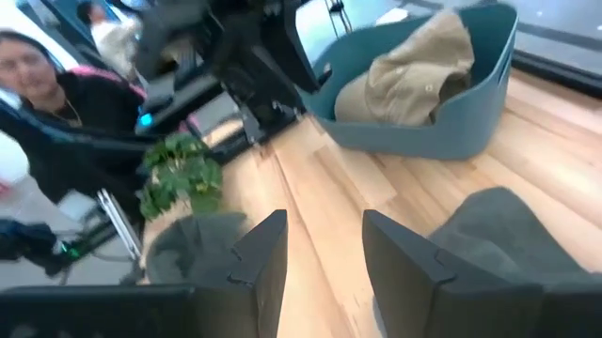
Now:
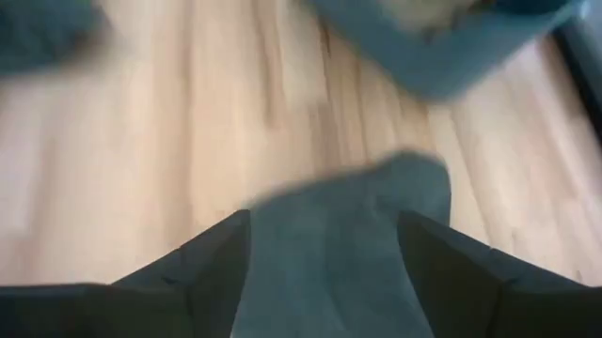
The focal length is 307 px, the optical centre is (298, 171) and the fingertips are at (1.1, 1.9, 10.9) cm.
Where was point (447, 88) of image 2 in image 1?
[475, 142]
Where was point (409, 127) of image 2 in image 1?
[466, 180]
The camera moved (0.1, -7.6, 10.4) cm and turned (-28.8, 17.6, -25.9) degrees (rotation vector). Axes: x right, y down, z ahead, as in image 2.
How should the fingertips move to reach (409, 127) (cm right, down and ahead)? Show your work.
In image 1: (466, 180)
Lens distortion: small
Without the rotation = (466, 180) rotated by (28.8, -17.6, 25.9) degrees = (380, 79)
Shift in y = 79 - 127 = -48 px
Pixels from centre = 79 - 171 = -92 px
Depth = (focal length * move down - pixels from centre * move ahead) / shift = (307 * (-7.6) - (-92) * 10.4) / (-48) = (-2333.2 - (-956.8)) / (-48) = -1376.4 / (-48) = 28.7 cm
Right of the camera = (x - centre x) * depth / focal length = (409 - 298) * 28.7 / 307 = 10.4 cm
Down from the camera = (y - centre y) * depth / focal length = (127 - 171) * 28.7 / 307 = -4.1 cm
Offset = (right, down, depth) - fingertips = (10.4, -4.1, 28.7) - (1.1, 1.9, 10.9) = (9.3, -6.0, 17.8) cm
Would the fingertips close on that exact spot? no
